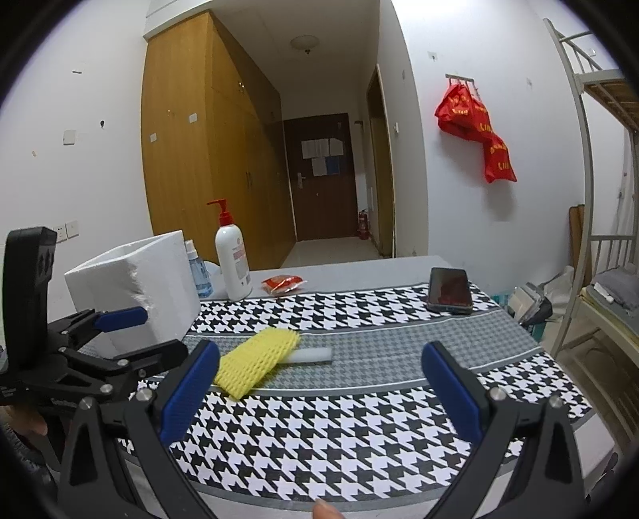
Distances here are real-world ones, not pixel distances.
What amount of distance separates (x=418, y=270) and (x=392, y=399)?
1.125 ft

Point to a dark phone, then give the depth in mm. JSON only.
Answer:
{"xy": [449, 290], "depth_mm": 374}

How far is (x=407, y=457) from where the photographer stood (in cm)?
14.5

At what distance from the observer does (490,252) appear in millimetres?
1260

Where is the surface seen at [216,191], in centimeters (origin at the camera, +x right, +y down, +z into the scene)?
(-66.6, -51.5, 142.3)

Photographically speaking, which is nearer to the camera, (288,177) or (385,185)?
(385,185)

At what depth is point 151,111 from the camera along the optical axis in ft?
3.771

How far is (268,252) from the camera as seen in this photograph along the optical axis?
2475mm

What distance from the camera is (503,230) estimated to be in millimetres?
1204

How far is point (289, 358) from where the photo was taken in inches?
10.74

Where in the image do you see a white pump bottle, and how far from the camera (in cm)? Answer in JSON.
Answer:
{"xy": [233, 260], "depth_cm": 43.3}

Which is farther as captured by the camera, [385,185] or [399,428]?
[385,185]

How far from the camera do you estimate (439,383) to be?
85mm

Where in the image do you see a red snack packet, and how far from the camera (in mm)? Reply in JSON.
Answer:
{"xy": [284, 282], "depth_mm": 457}

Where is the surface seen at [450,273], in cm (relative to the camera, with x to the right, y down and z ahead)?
(25.6, 0.3, 43.3)

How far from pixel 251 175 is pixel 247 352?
210.3 centimetres

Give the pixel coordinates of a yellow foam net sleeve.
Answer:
(256, 361)

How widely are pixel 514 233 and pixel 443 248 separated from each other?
1.821 feet

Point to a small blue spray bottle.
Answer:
[197, 272]

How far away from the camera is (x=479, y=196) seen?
45.29 inches

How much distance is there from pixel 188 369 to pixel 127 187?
5.722 ft

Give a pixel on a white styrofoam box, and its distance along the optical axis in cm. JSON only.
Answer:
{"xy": [138, 286], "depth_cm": 24.7}

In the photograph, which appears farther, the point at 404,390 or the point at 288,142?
the point at 288,142
